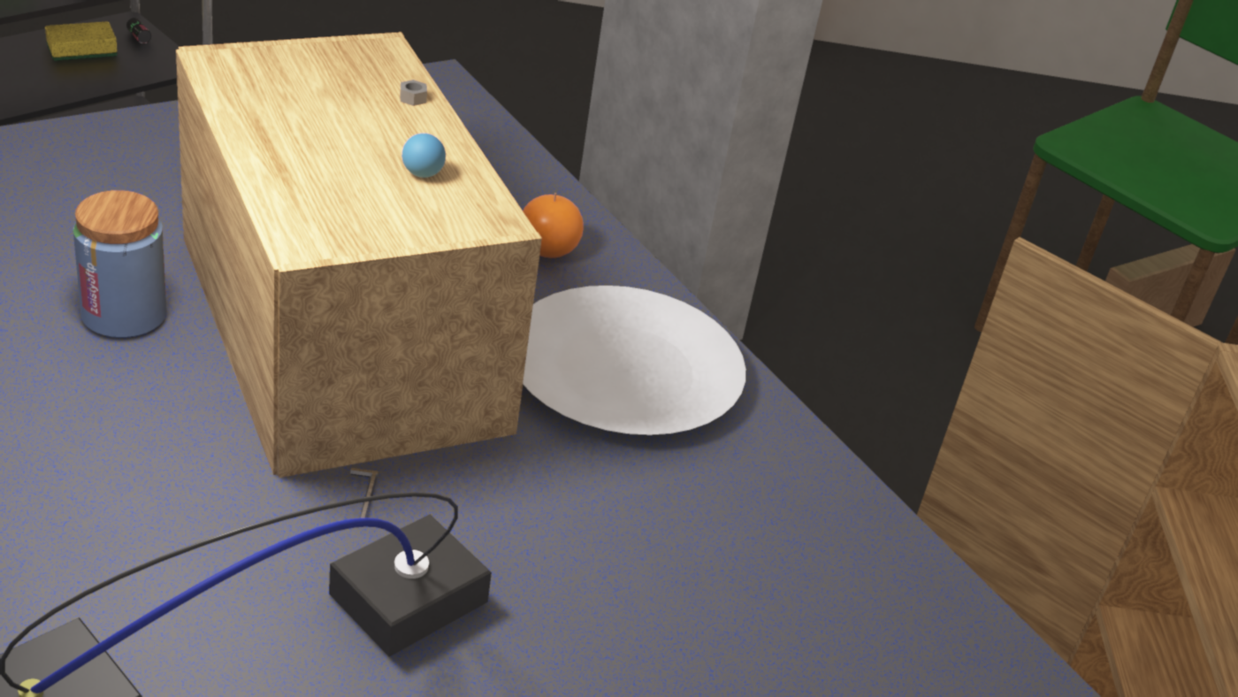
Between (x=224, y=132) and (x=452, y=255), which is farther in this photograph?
(x=224, y=132)

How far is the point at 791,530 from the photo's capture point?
1.40 meters

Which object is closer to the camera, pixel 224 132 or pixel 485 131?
pixel 224 132

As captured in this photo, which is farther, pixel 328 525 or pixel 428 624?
pixel 428 624

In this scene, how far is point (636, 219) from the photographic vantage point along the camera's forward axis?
3.07 metres

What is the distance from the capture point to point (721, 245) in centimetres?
289.1

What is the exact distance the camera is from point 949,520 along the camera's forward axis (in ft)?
7.85

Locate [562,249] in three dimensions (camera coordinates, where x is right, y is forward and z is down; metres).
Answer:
(-0.062, 1.677, -0.109)

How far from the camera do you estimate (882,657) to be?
50.84 inches

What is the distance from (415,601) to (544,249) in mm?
561

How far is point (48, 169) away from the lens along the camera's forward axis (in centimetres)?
170.4

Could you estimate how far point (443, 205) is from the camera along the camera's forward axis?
1.34 metres

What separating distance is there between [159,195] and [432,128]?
1.382 feet

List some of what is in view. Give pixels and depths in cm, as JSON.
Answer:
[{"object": "jar", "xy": [119, 264], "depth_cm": 142.8}, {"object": "nut", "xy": [413, 93], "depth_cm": 146.7}]

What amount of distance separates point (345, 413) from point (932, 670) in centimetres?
55.9

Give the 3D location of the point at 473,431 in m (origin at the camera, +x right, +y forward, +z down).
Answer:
(-0.138, 1.429, 0.078)

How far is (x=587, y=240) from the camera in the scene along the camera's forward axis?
174.4 centimetres

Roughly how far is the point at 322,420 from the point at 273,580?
0.506 ft
